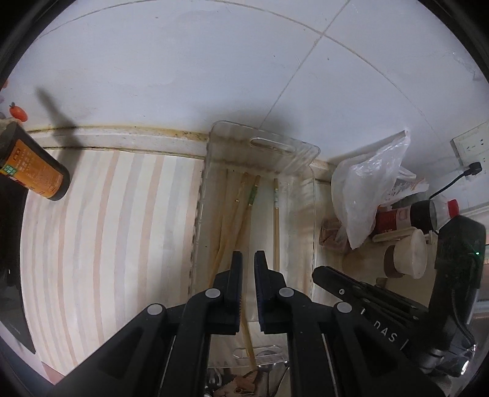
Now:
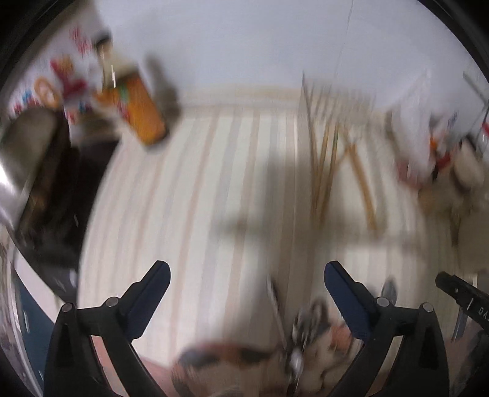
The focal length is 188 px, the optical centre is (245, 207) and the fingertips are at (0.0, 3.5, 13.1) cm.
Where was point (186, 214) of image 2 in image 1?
[92, 283]
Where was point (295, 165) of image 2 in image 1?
[197, 216]
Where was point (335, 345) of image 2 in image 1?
[240, 390]
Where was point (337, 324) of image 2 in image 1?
[240, 375]
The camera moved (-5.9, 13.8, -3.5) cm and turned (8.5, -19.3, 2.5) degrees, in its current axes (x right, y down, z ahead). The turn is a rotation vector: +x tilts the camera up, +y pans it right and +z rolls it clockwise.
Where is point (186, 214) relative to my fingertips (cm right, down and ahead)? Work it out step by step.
In image 1: (92, 283)
Lens distortion: too large to triangulate
Depth ≈ 27.0 cm
Right of the camera ≈ -8.8 cm
Down from the camera ≈ 1.1 cm
From the fingertips = (right, down, depth) − fingertips = (-8.8, 1.1, 27.0) − (0.0, 3.5, 13.1) = (-8.8, -2.4, 13.9) cm
Between the fingers? no
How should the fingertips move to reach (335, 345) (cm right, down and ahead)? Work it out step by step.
In image 1: (240, 390)
Lens distortion: too large to triangulate
Depth ≈ 18.8 cm
Right of the camera ≈ 12.6 cm
Down from the camera ≈ 19.5 cm
From the fingertips = (right, down, depth) − fingertips = (12.6, 19.5, 18.8) − (0.0, 3.5, 13.1) = (12.6, 16.0, 5.7) cm
Between the fingers? no
